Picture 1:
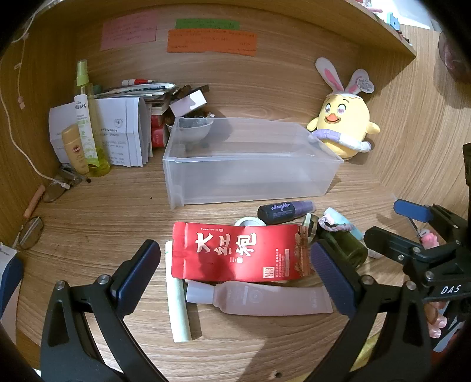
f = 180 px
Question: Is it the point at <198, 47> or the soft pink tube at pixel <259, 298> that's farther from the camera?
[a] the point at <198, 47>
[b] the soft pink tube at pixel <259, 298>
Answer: [a]

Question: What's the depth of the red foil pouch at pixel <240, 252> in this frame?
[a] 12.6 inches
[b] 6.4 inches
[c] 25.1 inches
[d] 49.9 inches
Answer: [b]

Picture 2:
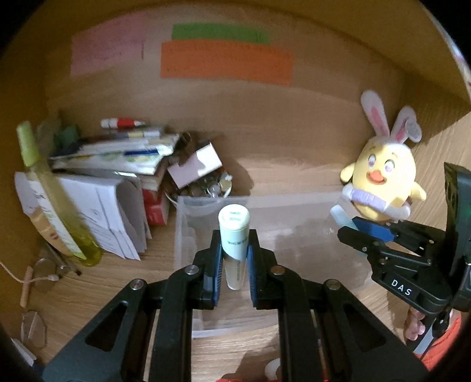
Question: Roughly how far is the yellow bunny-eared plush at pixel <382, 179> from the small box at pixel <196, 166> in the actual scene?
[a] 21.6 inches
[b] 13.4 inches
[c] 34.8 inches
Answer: [b]

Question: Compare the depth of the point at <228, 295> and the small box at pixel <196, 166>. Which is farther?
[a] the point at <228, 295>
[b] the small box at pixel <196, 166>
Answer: [b]

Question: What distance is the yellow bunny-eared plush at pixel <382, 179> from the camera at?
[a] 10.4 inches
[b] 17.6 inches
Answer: [a]

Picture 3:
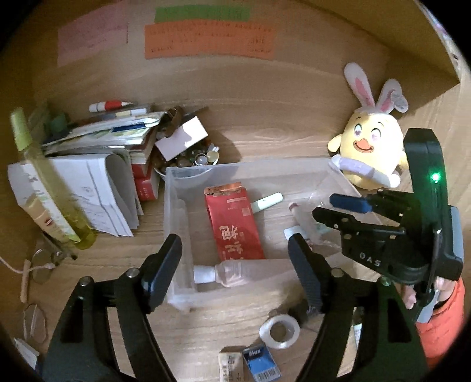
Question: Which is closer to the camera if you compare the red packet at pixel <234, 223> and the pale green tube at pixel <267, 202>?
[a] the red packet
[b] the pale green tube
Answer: [a]

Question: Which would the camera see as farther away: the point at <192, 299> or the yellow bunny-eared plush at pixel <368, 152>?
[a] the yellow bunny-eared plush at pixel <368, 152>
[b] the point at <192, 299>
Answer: [a]

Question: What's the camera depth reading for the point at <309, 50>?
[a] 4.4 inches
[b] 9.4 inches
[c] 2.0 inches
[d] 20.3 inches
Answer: [b]

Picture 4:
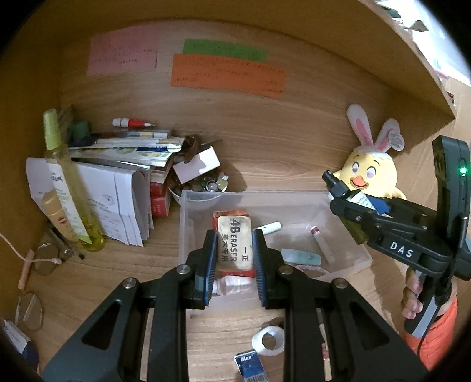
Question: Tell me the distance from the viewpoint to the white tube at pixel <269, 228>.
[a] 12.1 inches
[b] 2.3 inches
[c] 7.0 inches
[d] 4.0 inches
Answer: [a]

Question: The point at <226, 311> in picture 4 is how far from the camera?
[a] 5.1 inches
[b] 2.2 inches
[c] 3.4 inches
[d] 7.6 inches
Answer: [d]

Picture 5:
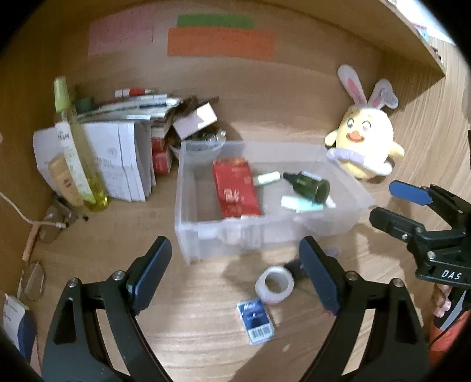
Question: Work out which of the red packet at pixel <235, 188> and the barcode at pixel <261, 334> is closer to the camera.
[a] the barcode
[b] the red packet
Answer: [a]

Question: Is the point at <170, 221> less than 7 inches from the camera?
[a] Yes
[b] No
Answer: [b]

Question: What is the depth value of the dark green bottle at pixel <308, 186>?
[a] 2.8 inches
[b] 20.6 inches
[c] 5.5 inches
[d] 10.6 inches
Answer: [d]

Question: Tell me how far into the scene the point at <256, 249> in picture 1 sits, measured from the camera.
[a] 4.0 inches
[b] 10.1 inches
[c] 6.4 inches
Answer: [c]

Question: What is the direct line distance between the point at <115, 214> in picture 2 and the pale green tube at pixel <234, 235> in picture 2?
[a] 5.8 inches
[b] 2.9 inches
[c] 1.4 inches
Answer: [a]

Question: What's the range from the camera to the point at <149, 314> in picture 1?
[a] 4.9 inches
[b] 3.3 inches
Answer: [a]

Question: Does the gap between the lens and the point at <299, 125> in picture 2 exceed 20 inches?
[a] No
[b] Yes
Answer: [a]

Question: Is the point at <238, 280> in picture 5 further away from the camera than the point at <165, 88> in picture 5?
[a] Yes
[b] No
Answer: [b]

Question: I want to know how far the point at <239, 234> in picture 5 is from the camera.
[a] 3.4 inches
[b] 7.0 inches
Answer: [b]

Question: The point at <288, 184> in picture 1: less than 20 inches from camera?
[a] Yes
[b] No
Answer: [a]

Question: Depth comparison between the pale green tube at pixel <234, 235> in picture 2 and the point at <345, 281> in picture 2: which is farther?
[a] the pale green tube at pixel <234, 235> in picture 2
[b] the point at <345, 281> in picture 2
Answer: [b]

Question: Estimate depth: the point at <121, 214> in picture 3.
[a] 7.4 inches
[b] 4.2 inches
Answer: [a]

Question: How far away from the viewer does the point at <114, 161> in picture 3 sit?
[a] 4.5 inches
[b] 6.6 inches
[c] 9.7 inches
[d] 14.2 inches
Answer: [b]

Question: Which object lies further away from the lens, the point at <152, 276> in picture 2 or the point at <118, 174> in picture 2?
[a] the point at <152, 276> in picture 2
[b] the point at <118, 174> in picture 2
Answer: [a]

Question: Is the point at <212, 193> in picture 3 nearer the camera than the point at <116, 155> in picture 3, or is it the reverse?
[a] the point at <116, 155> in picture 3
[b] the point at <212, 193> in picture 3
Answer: [a]

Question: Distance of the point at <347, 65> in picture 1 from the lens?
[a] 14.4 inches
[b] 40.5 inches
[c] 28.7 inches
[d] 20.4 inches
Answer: [a]

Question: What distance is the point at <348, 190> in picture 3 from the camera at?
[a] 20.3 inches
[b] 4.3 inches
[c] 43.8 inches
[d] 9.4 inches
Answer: [d]

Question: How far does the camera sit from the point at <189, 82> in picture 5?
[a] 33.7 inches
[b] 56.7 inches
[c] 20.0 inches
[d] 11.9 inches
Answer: [d]

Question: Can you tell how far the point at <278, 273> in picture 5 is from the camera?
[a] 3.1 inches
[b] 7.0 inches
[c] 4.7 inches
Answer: [b]

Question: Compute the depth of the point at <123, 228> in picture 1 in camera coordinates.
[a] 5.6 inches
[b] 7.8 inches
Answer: [b]

